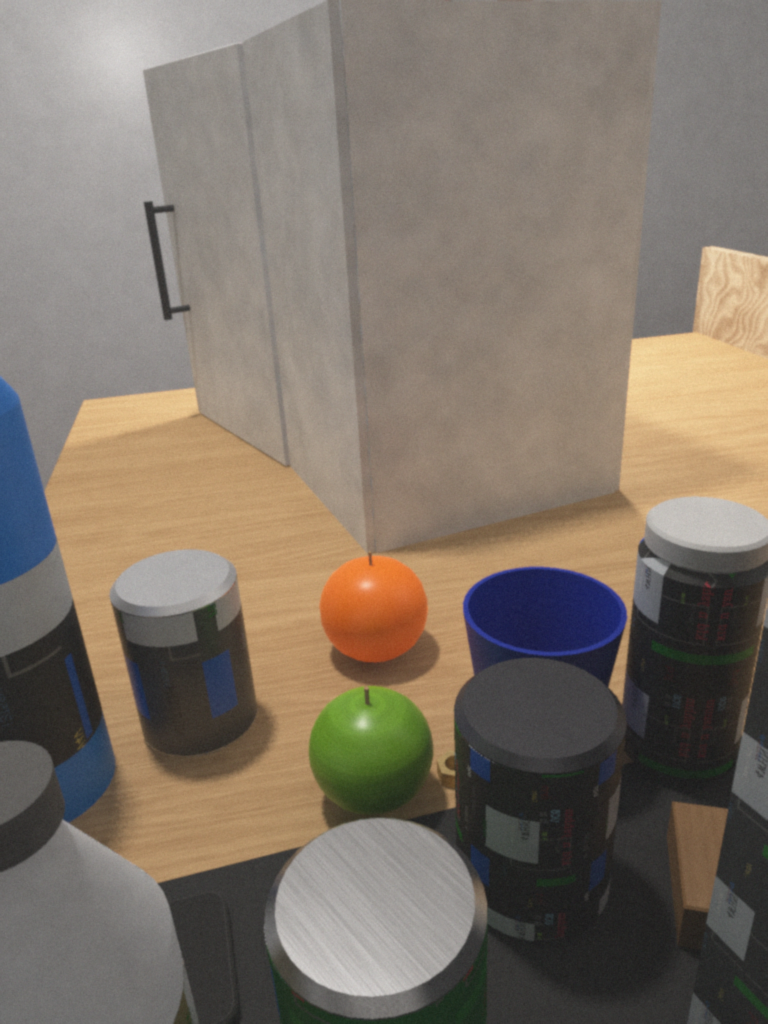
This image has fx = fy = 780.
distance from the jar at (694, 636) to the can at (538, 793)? roughly 13.0 cm
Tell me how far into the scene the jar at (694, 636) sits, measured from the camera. Looks like 39.0 cm.
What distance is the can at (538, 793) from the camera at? Roughly 31.5 cm from the viewpoint.
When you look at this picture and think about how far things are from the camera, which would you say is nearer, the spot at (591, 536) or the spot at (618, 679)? The spot at (618, 679).
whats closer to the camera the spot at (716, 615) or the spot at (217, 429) Going with the spot at (716, 615).
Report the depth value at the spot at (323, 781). That's 41.1 cm.
